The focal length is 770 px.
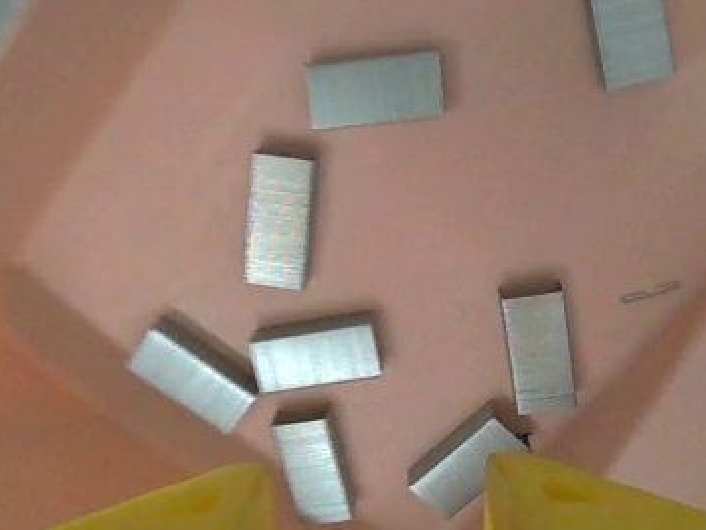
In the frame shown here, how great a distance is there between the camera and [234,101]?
15.3 centimetres

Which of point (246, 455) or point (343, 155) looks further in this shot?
point (246, 455)

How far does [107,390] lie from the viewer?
0.580 ft

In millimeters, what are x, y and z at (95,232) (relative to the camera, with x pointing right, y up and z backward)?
(-55, 7, -166)

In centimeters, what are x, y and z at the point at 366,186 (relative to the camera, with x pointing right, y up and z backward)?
(0.3, 1.6, -15.6)

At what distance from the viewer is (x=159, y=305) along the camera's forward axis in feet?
0.56

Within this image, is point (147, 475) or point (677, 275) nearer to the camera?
point (677, 275)

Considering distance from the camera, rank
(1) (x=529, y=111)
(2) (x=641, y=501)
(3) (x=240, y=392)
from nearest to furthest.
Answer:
(2) (x=641, y=501) < (1) (x=529, y=111) < (3) (x=240, y=392)

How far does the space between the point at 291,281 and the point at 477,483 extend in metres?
0.06

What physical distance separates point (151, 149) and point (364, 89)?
0.05 meters

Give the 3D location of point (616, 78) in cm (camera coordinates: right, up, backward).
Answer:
(4.9, 3.5, -14.0)

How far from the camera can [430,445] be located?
0.575 ft

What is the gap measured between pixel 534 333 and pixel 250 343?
0.06 meters

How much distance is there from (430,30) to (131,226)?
7.4 cm

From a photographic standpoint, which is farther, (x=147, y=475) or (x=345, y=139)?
(x=147, y=475)

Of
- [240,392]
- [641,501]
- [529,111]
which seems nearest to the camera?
[641,501]

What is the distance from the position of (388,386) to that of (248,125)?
6.4cm

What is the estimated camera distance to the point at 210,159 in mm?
158

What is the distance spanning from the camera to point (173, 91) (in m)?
0.15

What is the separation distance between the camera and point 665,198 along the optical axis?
150 millimetres

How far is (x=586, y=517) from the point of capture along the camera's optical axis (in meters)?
0.07

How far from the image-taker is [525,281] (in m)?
0.16

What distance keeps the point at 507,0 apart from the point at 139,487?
0.13 m
